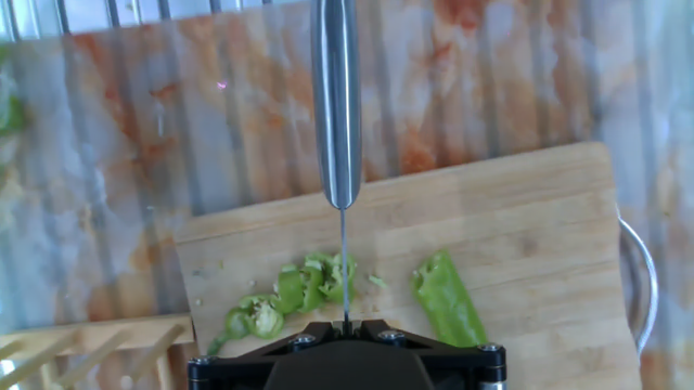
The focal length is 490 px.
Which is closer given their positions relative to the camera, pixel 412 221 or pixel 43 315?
pixel 412 221

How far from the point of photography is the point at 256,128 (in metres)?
0.388

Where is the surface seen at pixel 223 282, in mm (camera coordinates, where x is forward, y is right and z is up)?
(383, -100, -63)

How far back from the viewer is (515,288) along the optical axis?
38.1 cm

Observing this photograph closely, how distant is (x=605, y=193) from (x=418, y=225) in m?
0.144

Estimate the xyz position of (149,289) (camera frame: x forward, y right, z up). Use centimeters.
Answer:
(40.2, -16.5, -7.2)

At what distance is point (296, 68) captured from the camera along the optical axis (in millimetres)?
383

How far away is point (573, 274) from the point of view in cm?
38.0

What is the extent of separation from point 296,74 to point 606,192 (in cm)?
25.5

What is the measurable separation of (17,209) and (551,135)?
1.414 feet

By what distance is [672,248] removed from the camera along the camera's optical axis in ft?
1.291

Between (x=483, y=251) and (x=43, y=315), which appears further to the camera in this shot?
(x=43, y=315)

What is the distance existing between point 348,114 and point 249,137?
0.814 ft

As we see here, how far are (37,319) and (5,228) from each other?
0.079 metres

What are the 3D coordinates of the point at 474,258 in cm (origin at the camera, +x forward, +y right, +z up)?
(37.9, 9.5, -4.4)

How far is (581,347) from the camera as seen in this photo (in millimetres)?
385

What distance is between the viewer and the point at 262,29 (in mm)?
380

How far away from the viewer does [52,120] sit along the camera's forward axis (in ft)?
1.276

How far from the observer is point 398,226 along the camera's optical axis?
37.8 centimetres

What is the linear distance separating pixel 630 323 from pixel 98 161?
44.7 centimetres

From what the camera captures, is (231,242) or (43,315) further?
(43,315)
